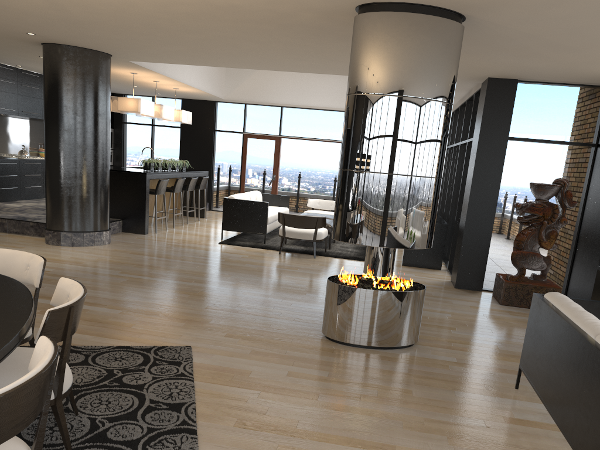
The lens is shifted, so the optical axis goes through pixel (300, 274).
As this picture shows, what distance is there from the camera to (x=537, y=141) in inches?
259

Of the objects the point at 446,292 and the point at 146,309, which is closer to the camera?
the point at 146,309

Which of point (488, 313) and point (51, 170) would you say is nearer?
point (488, 313)

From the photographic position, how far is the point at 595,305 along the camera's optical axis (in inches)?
143

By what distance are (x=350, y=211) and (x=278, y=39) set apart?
2378 millimetres

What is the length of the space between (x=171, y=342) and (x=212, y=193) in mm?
9682

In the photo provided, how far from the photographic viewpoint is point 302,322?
5.01m

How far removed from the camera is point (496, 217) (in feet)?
22.7

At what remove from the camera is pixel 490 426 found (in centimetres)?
328

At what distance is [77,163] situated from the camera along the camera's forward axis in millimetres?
7295

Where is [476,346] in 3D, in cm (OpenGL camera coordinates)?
(162, -66, -477)

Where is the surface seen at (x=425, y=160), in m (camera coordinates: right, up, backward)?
(1.01, 0.91, -4.14)

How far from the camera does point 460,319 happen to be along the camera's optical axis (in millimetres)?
5598

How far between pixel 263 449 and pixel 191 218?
937 centimetres

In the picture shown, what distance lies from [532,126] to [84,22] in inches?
214

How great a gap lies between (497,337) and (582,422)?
2.50 m

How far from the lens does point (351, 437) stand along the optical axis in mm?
2990

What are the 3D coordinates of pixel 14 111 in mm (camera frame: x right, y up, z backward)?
(-5440, 3121, -9871)

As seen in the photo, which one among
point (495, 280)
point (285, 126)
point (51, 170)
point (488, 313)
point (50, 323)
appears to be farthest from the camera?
point (285, 126)

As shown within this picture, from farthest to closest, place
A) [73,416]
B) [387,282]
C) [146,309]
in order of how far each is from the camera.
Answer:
1. [146,309]
2. [387,282]
3. [73,416]

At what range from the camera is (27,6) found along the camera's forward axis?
16.4 ft

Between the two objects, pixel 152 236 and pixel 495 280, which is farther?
pixel 152 236

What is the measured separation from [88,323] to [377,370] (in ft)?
8.16
